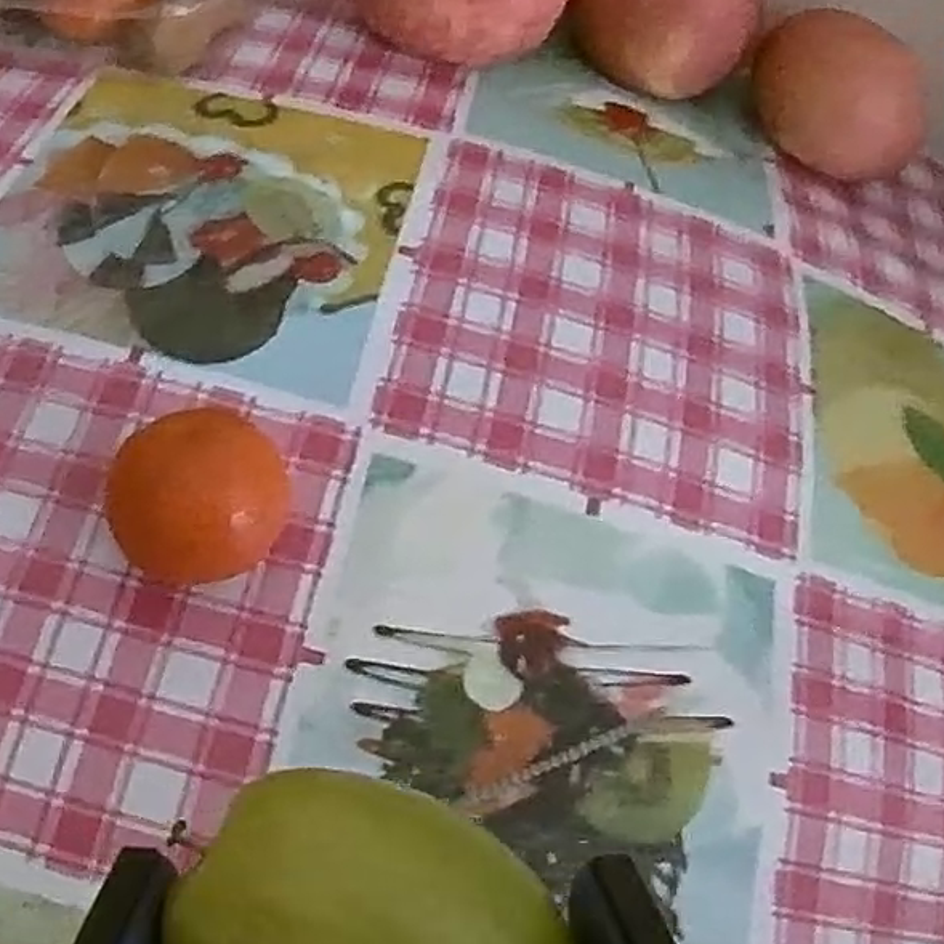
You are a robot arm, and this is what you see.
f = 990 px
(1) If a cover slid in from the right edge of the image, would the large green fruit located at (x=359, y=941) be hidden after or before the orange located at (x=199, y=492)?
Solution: before
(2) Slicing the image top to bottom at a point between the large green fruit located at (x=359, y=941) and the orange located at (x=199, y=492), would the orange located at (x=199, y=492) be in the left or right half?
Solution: left
